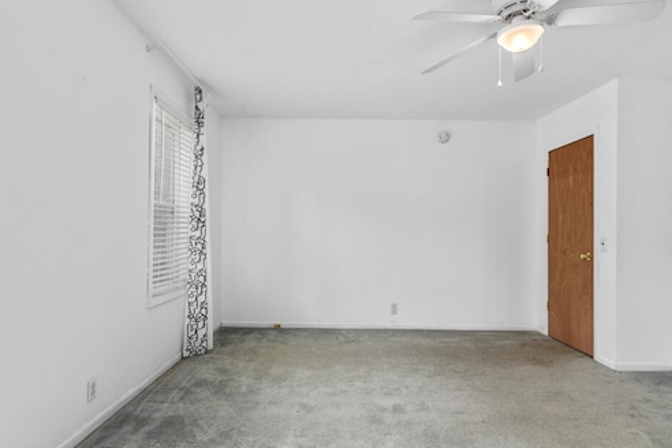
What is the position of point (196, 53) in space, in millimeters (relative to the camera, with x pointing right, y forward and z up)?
(-1069, 3104, 1293)

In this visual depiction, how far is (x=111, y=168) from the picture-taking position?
8.09 feet

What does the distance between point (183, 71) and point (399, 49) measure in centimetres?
182

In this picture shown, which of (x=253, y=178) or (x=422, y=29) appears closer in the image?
(x=422, y=29)

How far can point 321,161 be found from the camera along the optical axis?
192 inches

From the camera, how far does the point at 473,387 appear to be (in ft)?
10.1

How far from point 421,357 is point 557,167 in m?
2.54

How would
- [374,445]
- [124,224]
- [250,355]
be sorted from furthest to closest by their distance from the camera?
1. [250,355]
2. [124,224]
3. [374,445]

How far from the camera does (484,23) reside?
260cm

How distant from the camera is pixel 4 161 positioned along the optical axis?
166 centimetres

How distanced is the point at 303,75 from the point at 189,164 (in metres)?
1.34

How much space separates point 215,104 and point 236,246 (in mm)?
1637

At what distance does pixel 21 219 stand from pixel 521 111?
15.1ft

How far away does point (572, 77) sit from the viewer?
3549 millimetres

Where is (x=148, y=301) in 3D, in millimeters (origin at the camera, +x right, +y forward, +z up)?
(-1385, 2965, -570)

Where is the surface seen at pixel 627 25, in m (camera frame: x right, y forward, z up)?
(1.87, 2.67, 1.27)

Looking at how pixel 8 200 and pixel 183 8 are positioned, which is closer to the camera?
pixel 8 200

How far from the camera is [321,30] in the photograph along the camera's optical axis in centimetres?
271

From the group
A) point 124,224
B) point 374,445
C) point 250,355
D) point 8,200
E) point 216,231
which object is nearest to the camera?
point 8,200

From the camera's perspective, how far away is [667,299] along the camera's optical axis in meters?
3.55

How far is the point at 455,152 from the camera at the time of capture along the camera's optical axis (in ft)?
16.1

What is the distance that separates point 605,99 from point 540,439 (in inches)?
118

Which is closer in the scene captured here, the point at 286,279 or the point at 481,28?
the point at 481,28
